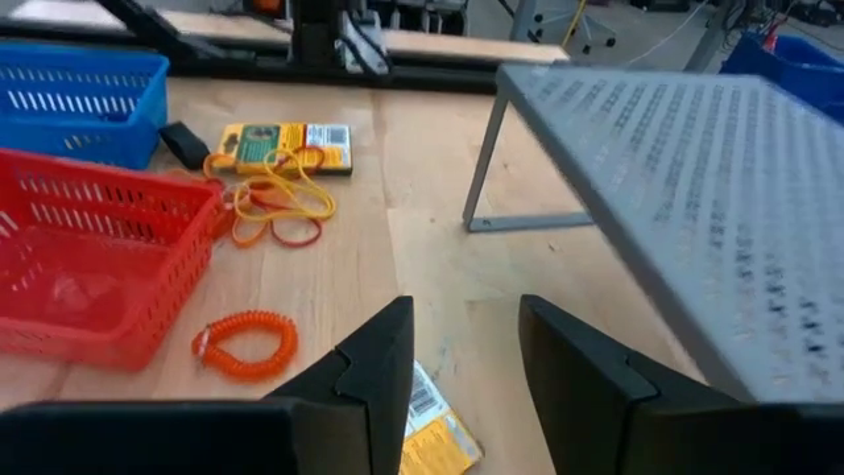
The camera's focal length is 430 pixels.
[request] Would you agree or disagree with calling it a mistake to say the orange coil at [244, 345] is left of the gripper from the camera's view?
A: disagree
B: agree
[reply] A: disagree
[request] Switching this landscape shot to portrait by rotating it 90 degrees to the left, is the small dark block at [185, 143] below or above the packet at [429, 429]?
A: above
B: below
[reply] B: below
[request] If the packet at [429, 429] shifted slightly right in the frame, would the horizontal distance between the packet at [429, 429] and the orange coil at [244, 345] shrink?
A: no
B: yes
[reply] A: no
